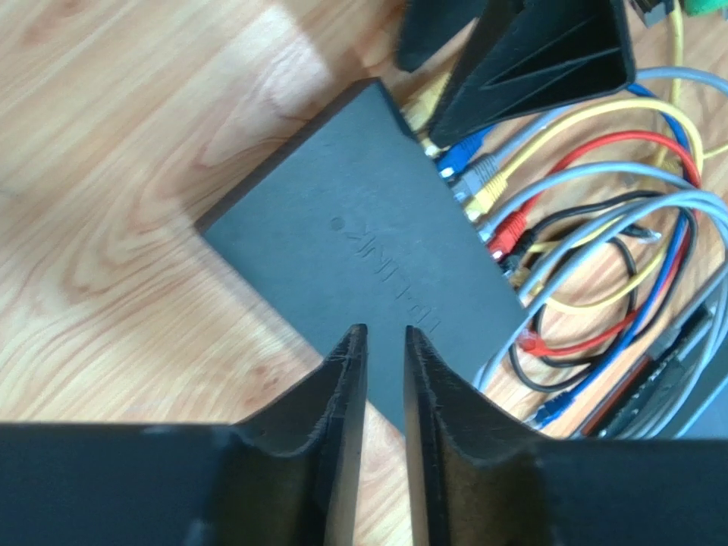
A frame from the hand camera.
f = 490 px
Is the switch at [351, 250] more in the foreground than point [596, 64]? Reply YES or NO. NO.
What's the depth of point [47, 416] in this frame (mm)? I'd say 222 mm.
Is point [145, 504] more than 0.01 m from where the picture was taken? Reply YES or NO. YES.
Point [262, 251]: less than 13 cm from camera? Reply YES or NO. NO.
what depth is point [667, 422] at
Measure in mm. Somewhere near 478 mm.
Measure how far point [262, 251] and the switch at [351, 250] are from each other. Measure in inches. Approximately 1.6 in.
